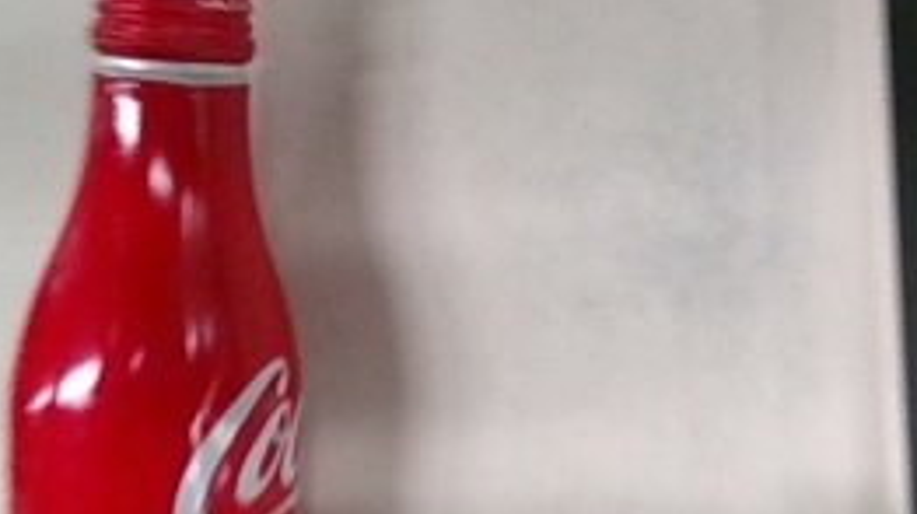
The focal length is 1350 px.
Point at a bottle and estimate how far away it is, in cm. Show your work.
Position in the image: (162, 459)
Edges: (7, 465), (297, 471)
Size in pixels = √((297 − 7)² + (471 − 465)²) = 290 px
True size ≈ 5.4 cm
Depth = focal length × true size / size in pixels = 1350 × 5.4 / 290 = 25.1 cm
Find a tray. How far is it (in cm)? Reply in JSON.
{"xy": [610, 250], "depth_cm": 28.2}
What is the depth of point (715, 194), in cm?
27.7
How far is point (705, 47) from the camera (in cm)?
27.6
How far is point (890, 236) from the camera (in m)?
0.270
